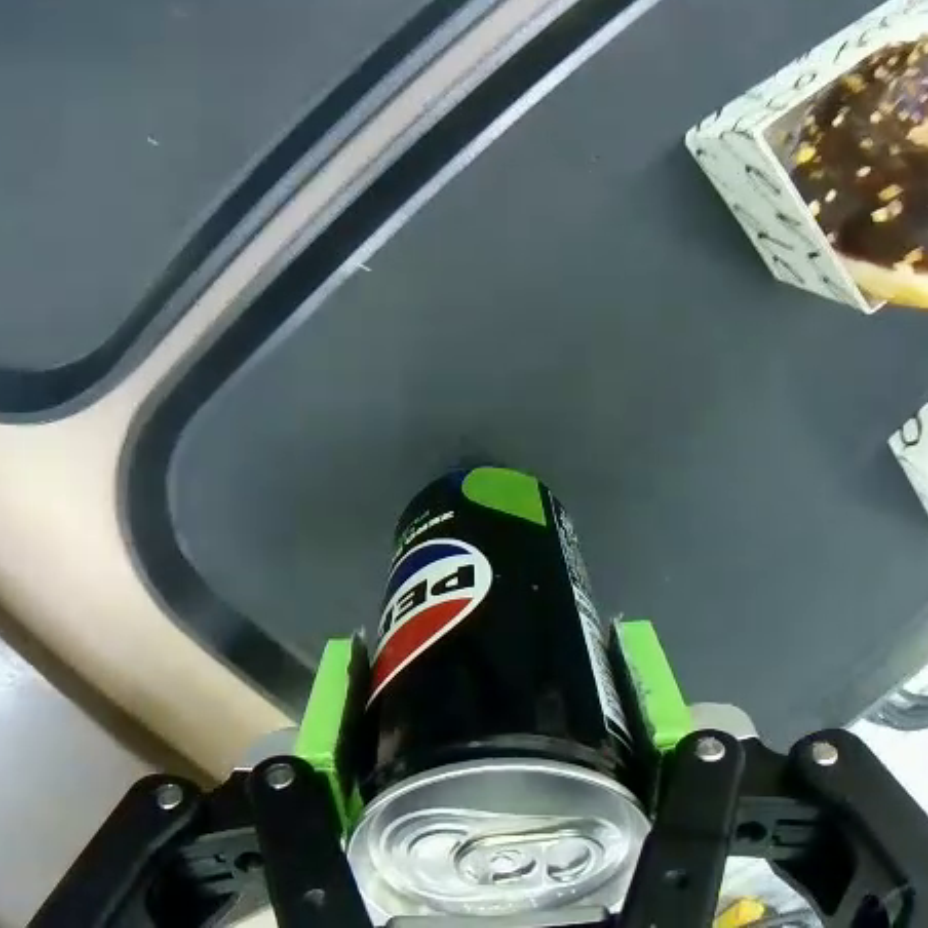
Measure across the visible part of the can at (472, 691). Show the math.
True size ≈ 4.0 cm
Endpoints: (369, 698), (615, 683)
Apparent size = √((615 − 369)² + (698 − 683)²) = 246 px
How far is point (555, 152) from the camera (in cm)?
19.0
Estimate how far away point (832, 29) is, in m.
0.176
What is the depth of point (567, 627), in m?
0.123
